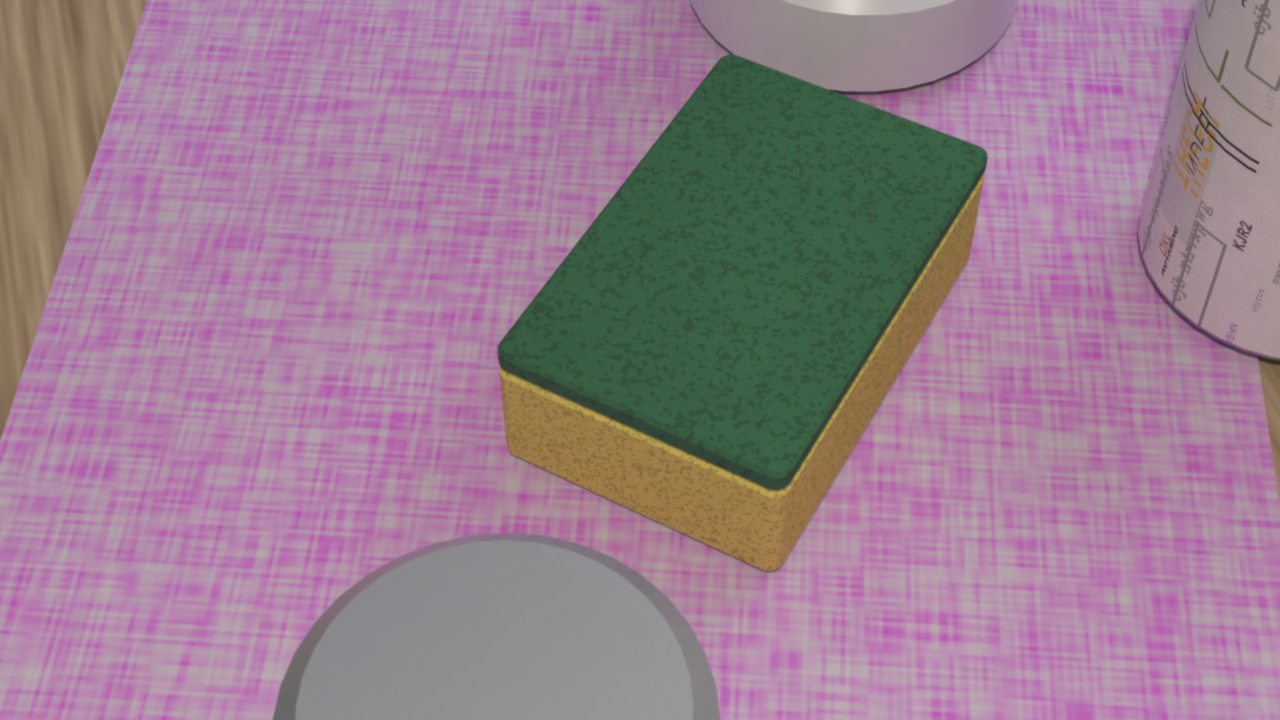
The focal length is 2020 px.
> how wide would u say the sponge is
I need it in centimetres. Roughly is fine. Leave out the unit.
8
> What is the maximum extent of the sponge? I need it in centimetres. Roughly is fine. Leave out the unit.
12
